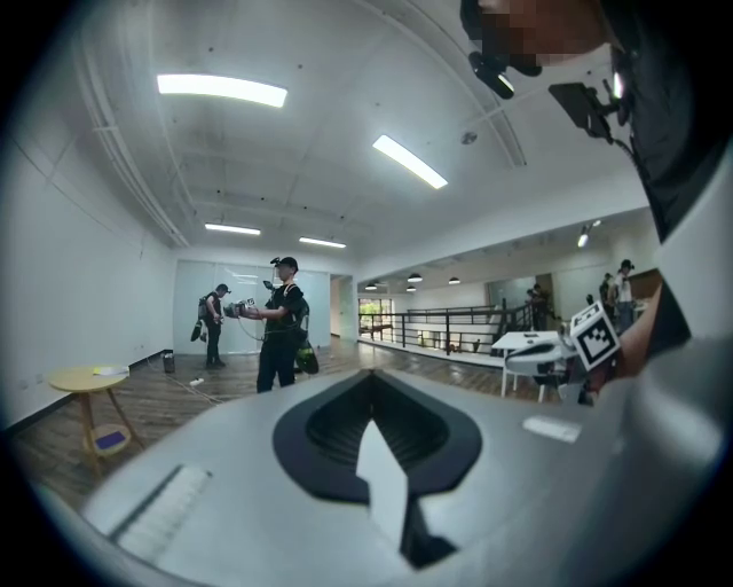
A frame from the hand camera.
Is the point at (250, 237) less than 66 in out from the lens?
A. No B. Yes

A

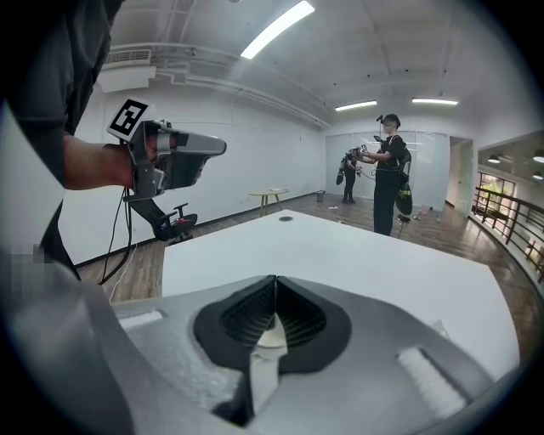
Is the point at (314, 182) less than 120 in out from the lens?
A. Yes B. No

B

